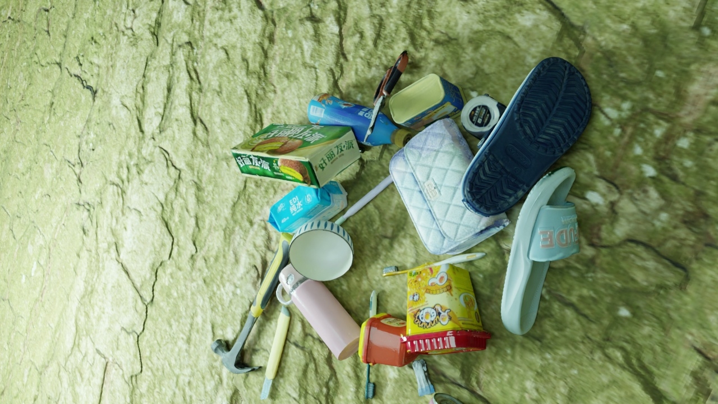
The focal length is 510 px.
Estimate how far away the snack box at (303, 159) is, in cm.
94.4
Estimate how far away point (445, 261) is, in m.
0.84
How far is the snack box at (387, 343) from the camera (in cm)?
84.4
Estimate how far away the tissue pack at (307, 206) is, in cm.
96.0
